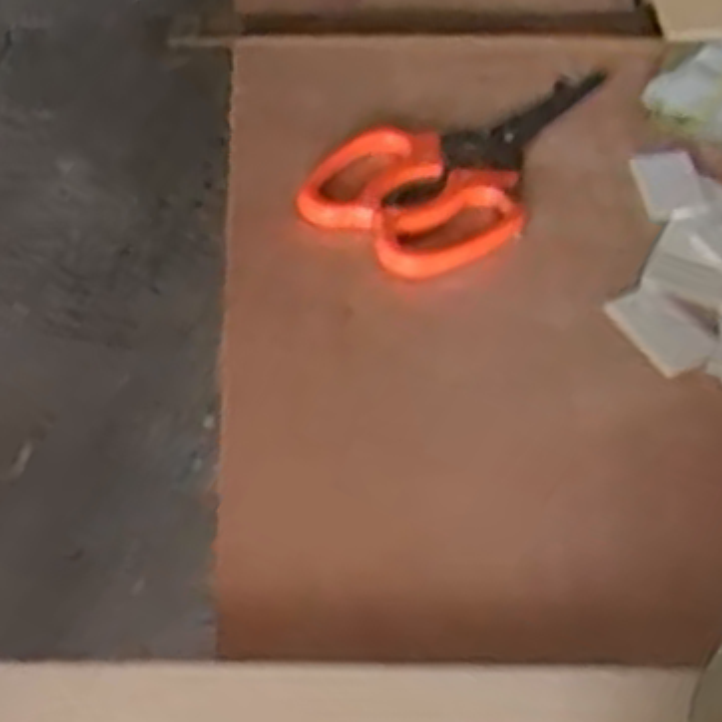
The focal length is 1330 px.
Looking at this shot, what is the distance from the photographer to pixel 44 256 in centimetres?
170.3

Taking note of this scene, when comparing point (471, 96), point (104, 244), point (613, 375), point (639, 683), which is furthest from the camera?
point (104, 244)

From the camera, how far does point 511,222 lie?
1.858ft

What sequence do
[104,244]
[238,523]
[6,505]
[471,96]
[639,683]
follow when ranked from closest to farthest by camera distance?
1. [639,683]
2. [238,523]
3. [471,96]
4. [6,505]
5. [104,244]

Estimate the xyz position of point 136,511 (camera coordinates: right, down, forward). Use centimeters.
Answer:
(-23.8, 15.9, 141.5)

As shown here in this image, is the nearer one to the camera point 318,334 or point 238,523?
point 238,523

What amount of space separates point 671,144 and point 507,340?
6.35 inches

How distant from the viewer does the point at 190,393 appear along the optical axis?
148.7cm

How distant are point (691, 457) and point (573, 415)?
4.4 centimetres

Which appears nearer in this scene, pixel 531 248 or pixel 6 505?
pixel 531 248

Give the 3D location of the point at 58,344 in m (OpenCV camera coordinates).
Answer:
(-0.361, -0.020, 1.579)

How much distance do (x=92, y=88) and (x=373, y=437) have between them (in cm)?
149.7

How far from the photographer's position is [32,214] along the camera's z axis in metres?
1.766

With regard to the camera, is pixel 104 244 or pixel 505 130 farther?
pixel 104 244

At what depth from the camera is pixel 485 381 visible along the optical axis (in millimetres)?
506

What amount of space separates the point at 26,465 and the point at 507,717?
3.643ft

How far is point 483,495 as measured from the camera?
471 mm

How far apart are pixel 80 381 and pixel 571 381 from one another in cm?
109.2

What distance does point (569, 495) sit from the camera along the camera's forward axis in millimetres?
473

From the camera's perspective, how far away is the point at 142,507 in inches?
55.99

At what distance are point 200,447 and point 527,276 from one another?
968 mm

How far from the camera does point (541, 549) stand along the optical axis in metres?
0.456

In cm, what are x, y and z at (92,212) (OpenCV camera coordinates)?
(-35.7, -19.8, 175.2)
